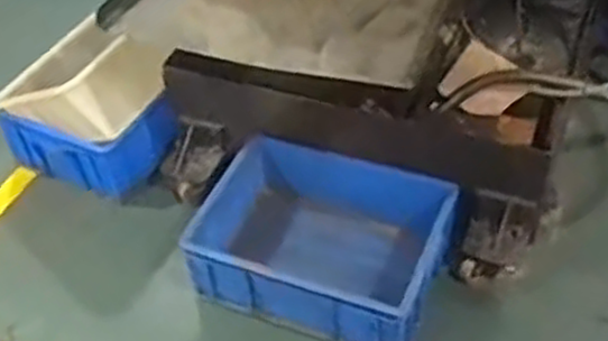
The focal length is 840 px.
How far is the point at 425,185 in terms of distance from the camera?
5.744 ft

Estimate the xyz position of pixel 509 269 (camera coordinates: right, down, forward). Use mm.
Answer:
(422, 203, 1728)

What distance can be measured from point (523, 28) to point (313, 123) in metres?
0.483

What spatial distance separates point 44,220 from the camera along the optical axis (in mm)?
1920

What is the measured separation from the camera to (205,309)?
1723mm

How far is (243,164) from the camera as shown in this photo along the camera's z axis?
1816 mm

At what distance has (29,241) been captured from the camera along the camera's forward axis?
1905 mm

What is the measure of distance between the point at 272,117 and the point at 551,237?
2.052ft

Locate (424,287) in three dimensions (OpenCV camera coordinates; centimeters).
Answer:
(23.3, 22.6, 163.2)

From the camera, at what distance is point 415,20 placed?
1601 millimetres

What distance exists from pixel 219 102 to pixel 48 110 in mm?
381

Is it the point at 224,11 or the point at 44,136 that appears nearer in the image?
the point at 224,11

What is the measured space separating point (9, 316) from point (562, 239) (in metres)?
1.181

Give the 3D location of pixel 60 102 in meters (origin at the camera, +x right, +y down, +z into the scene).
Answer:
(-0.532, -0.148, 1.847)

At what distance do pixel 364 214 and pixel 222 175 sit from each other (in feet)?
1.048

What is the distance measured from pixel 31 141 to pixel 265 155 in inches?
21.31

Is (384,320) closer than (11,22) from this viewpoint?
Yes

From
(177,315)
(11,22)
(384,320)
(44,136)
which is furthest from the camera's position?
(11,22)

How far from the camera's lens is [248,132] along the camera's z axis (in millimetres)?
1847

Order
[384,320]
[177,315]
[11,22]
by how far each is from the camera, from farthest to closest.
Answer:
[11,22], [177,315], [384,320]

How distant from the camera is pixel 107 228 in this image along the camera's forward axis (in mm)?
1917

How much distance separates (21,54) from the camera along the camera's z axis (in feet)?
7.016
